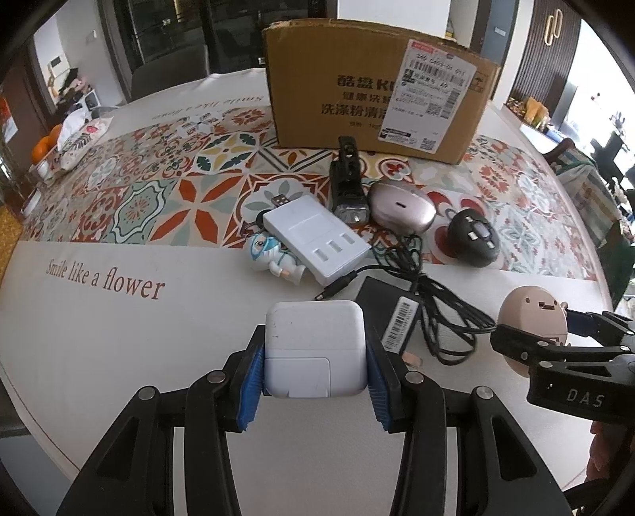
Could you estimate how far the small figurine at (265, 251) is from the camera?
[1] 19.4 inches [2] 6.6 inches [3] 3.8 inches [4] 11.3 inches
2
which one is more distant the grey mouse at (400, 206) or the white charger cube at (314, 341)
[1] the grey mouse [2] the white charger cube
1
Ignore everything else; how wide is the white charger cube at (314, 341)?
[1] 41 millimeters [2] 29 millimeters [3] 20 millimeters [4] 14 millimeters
1
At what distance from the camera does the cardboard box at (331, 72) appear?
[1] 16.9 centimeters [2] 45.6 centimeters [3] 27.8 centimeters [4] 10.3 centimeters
1
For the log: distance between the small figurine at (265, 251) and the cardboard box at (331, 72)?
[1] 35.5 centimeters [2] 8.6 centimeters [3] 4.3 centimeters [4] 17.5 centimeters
4
